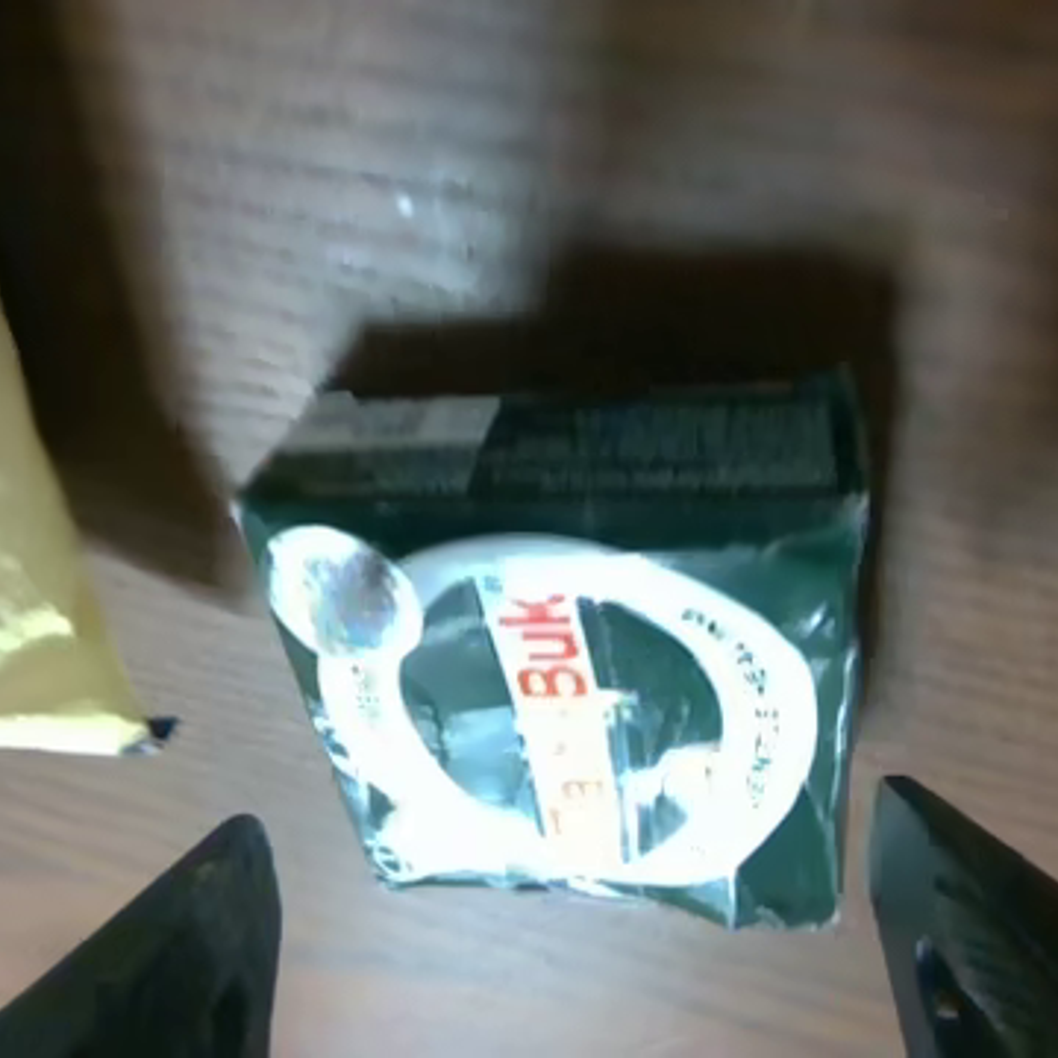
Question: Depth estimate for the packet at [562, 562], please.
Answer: Estimated at 8.7 centimetres.

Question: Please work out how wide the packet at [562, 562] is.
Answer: Somewhere near 5.7 centimetres.

